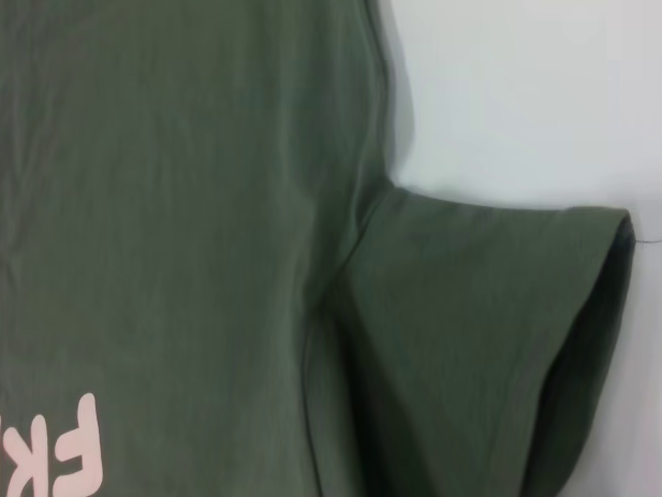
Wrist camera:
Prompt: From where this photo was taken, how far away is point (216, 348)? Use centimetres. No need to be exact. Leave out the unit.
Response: 28

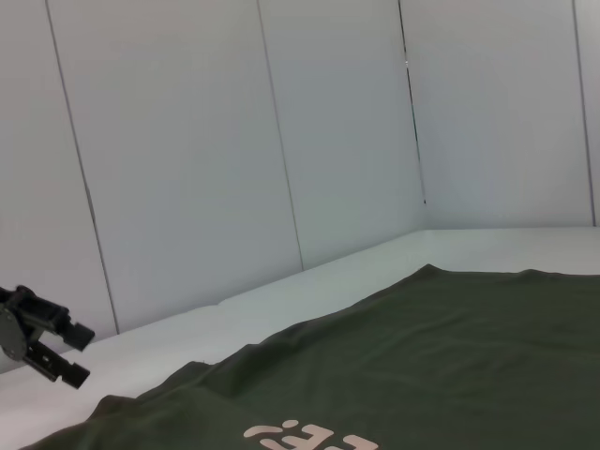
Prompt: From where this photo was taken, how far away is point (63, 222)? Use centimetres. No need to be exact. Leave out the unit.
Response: 84

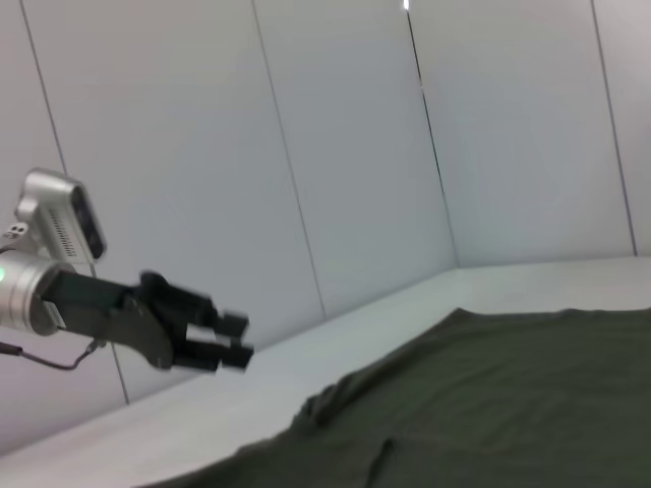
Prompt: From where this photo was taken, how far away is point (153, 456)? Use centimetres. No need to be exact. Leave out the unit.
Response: 63

